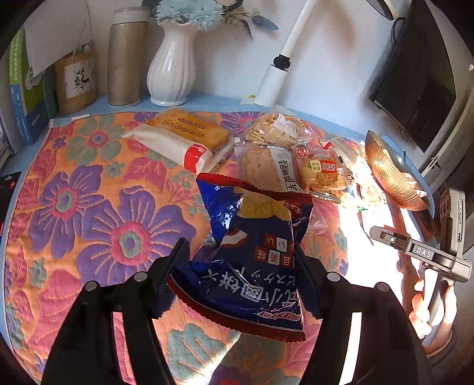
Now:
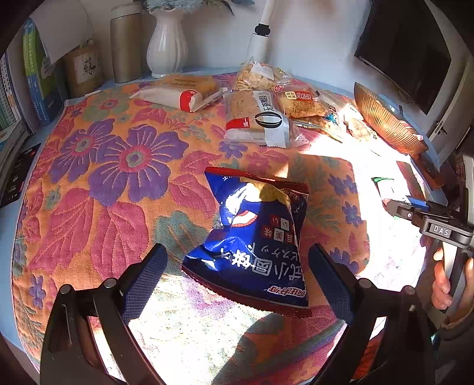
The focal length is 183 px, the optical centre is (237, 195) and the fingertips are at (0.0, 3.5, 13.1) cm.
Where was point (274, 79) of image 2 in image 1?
[296, 137]
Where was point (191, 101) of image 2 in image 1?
[199, 163]
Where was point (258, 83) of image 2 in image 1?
[278, 139]
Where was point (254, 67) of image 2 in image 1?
[277, 121]
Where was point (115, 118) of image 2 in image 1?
[104, 167]
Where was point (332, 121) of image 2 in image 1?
[350, 193]
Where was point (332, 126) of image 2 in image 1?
[348, 197]
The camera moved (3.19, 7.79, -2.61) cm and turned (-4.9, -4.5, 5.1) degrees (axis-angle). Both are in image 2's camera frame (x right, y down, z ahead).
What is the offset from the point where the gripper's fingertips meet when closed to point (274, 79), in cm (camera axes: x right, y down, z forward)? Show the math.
Match in image 1: (296, 137)
Lens distortion: too large to triangulate
Depth ≈ 24.7 cm
Right of the camera ≈ 5.9 cm
Down from the camera ≈ -18.5 cm
Offset = (right, down, depth) - fingertips = (5.9, -18.5, 24.7) - (0.0, 3.5, 13.1) = (5.9, -22.0, 11.6) cm
Would the fingertips close on that exact spot? no
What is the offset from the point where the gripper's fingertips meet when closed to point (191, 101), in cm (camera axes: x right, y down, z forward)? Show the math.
Match in image 1: (199, 163)
Lens distortion: too large to triangulate
Depth ≈ 21.5 cm
Right of the camera ≈ -6.0 cm
Down from the camera ≈ -12.4 cm
Offset = (right, down, depth) - fingertips = (-6.0, -12.4, 21.5) - (0.0, 3.5, 13.1) = (-6.0, -15.9, 8.4) cm
Would the fingertips close on that exact spot? no
